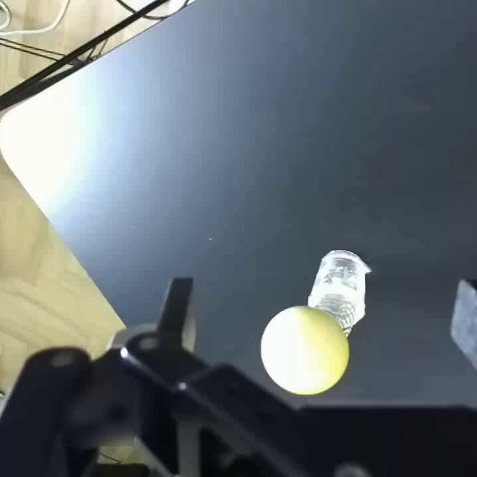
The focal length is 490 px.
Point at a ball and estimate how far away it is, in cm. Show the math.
Position in the image: (303, 342)
Endpoints: (305, 306), (305, 394)
Span in the image = 394 - 306 = 88 px
Physical span ≈ 7.0 cm
Distance from the camera = focal length × physical span / span in the image = 490 × 7.0 / 88 = 39.0 cm
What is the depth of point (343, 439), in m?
0.079
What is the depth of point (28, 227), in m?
1.881
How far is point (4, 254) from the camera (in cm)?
201.1
